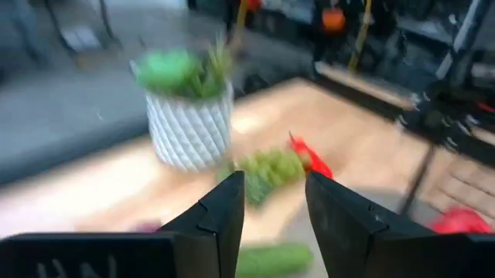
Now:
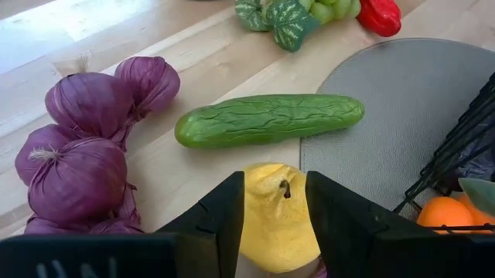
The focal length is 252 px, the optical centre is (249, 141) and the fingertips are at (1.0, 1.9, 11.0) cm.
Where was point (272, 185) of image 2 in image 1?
out of view
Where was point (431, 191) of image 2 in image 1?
out of view
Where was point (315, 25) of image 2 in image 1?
[272, 188]
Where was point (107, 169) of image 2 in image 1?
out of view
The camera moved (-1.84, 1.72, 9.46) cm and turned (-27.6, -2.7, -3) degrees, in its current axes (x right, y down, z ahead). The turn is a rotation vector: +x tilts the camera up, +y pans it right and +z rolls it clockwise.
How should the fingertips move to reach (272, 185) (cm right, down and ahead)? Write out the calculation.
Same point in image 1: out of view, so can't triangulate
Depth ≈ 13.2 cm
Right of the camera = (x − centre x) × depth ÷ focal length = (272 − 249) × 13.2 ÷ 252 = 1.2 cm
Down from the camera = (y − centre y) × depth ÷ focal length = (185 − 141) × 13.2 ÷ 252 = 2.3 cm
From the fingertips = (right, down, depth) − fingertips = (1.2, 2.3, 13.2) − (1.0, 1.9, 11.0) = (0.2, 0.4, 2.2) cm
Would the fingertips close on that exact spot? no
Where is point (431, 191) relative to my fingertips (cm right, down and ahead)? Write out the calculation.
Same point in image 1: out of view, so can't triangulate
Depth ≈ 23.5 cm
Right of the camera ≈ 17.3 cm
Down from the camera ≈ 4.8 cm
From the fingertips = (right, down, depth) − fingertips = (17.3, 4.8, 23.5) − (1.0, 1.9, 11.0) = (16.3, 2.9, 12.5) cm
Would the fingertips close on that exact spot? no
